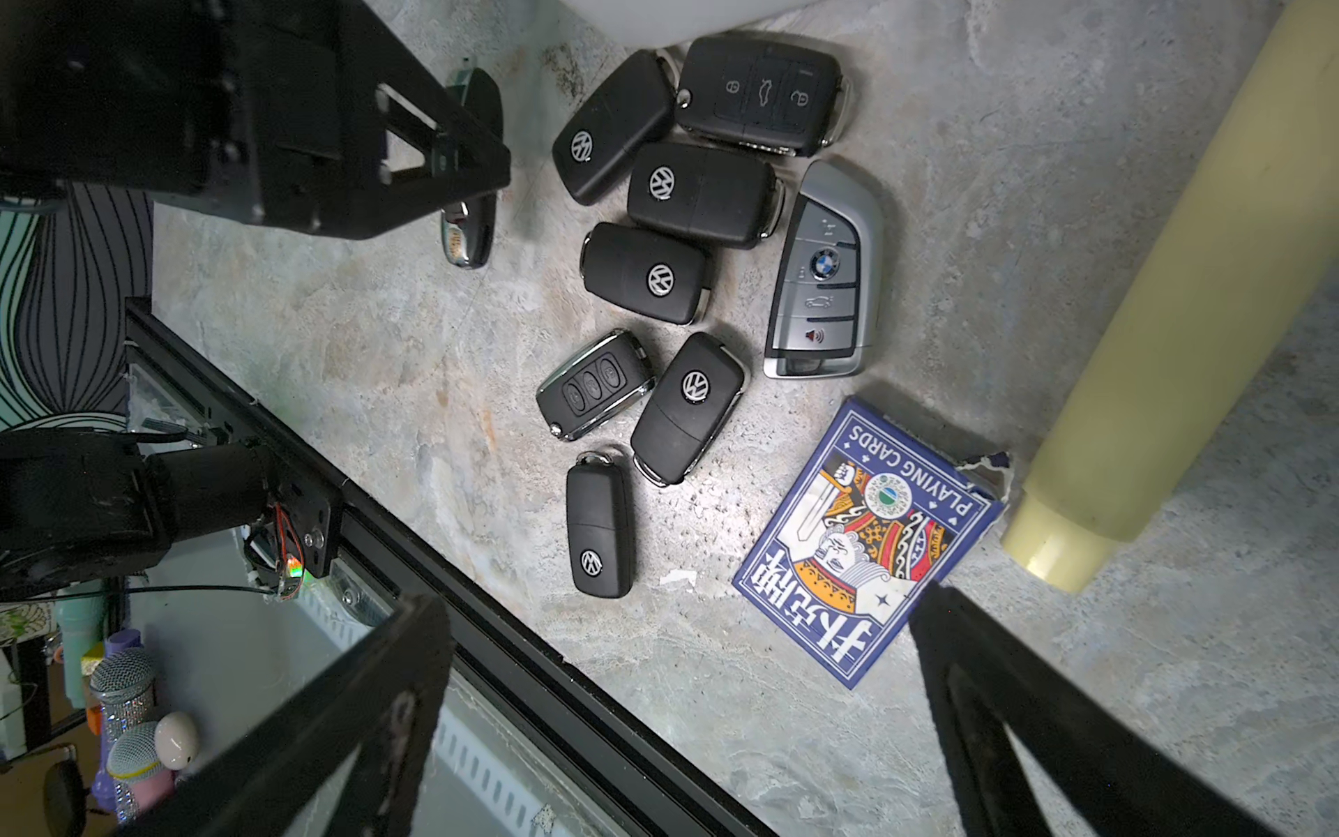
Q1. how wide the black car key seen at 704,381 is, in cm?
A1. Close to 3 cm.

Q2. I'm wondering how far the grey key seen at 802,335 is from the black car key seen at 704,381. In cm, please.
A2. It comes to 4 cm.

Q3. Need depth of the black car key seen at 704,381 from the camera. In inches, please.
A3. It's about 8 in away.

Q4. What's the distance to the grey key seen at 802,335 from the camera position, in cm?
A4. I'd estimate 19 cm.

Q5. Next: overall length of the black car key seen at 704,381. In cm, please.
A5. Approximately 7 cm.

